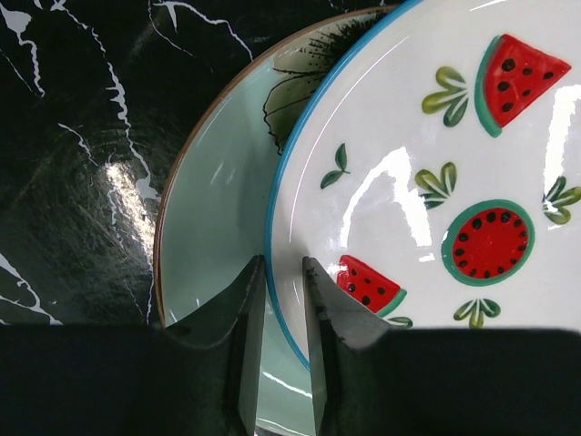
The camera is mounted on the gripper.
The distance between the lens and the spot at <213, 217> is 5 in.
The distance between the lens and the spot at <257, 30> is 6 in.
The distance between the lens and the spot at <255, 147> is 5 in.
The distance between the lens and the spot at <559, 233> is 6 in.
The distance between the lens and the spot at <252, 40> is 6 in.
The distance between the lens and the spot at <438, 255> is 6 in.
